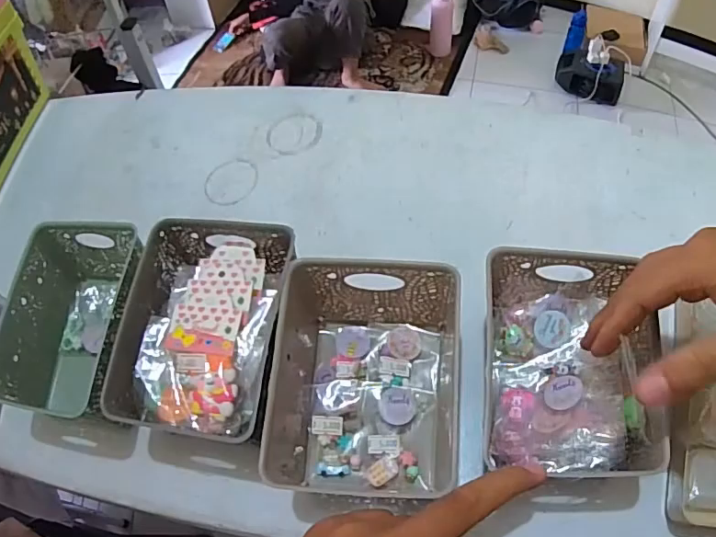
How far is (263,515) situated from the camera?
35.3cm

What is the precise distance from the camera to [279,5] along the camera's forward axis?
7.225 feet

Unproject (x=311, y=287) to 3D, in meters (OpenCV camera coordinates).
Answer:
(-0.030, 0.011, 0.367)

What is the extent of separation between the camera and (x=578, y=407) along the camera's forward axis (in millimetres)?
313

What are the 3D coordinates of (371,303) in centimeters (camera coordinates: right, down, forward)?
(0.9, 2.3, 38.0)

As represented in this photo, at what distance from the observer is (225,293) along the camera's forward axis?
1.185 feet

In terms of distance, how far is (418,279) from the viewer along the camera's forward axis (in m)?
0.352

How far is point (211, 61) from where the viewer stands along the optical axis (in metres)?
2.205

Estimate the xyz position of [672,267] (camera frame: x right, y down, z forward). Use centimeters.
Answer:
(15.0, -0.4, 24.4)

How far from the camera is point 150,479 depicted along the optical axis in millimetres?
371

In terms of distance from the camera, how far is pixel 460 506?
0.240m

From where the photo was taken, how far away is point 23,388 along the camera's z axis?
14.90 inches
